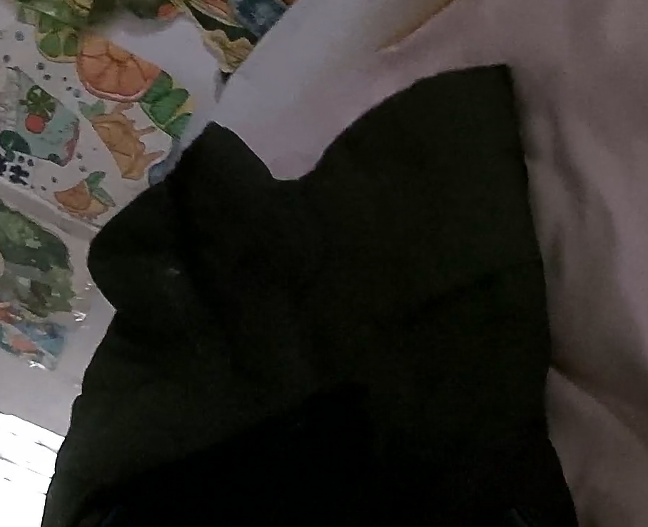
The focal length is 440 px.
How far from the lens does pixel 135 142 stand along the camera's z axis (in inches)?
19.58

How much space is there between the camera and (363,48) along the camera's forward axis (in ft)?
1.376

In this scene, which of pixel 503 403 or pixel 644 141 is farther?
pixel 503 403

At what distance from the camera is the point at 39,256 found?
63.6 cm

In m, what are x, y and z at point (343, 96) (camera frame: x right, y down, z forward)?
(0.018, -0.153, 0.376)

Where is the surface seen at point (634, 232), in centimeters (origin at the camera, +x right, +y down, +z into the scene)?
(9.3, -1.6, 10.9)

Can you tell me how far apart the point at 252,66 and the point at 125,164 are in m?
0.207

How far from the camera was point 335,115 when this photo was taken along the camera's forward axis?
36.4 centimetres

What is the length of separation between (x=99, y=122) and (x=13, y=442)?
155.4 cm

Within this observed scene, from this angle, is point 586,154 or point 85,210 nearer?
point 586,154

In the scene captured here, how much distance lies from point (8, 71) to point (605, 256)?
2.044 ft

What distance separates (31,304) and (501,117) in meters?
0.858

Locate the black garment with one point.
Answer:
(324, 323)

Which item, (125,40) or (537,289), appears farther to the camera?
(125,40)

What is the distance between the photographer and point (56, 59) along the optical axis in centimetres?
41.8

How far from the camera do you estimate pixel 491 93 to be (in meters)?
0.181

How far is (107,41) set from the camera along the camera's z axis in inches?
16.19

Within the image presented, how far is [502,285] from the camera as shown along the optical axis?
0.506 feet
